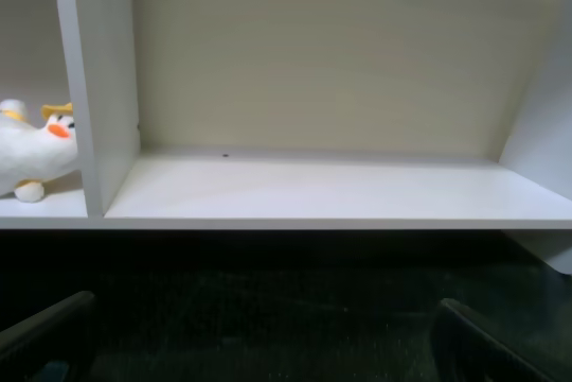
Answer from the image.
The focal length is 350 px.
Moving straight along its axis, the tool tip reaches the level of the white duck at [2, 154] after 195 millimeters.
Seen from the wrist camera, the white duck at [2, 154] is offset from the fingertips by 227 millimeters to the left.
